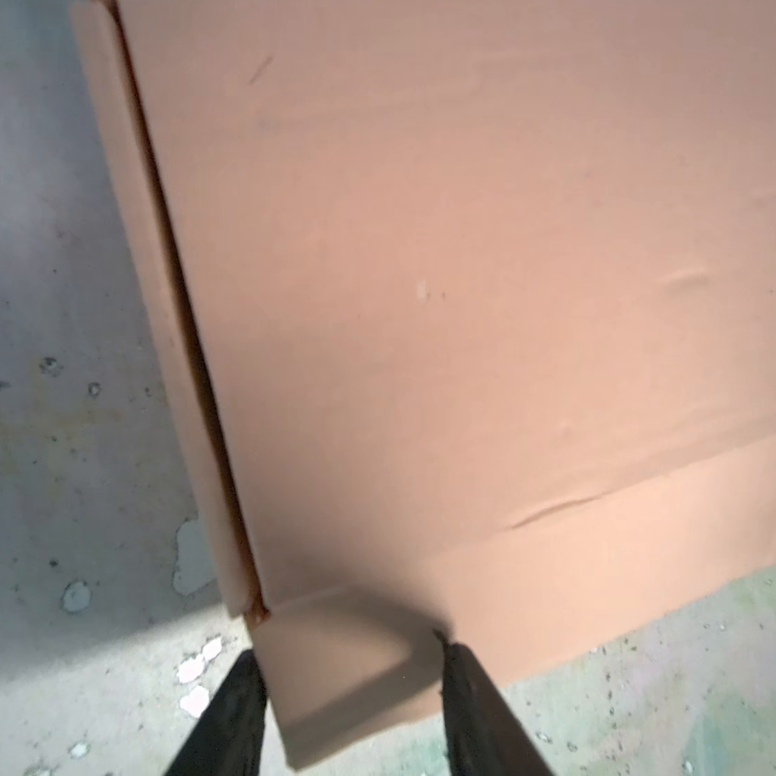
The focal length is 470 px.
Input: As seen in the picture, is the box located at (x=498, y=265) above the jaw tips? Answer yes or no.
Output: Yes.
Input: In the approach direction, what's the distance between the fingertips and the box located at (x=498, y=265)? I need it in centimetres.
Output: About 2.9 centimetres.
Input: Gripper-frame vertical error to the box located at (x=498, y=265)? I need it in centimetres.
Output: 6.7 centimetres up.
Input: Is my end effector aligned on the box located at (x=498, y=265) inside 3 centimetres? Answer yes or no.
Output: no
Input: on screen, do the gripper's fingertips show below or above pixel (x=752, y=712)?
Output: Above.
